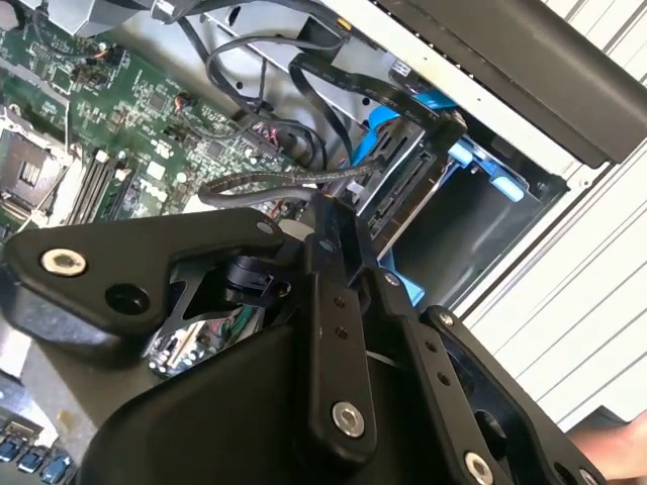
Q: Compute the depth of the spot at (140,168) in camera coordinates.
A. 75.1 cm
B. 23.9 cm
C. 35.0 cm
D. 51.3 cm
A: C
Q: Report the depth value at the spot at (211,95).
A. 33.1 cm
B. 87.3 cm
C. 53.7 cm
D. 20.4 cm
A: A
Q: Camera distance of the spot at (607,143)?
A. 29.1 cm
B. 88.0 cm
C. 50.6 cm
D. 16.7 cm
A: D
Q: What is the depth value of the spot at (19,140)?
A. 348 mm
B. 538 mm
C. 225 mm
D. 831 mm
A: A
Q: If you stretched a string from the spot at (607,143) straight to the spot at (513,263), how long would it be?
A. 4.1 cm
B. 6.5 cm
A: B
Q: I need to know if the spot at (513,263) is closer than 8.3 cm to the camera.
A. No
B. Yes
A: A
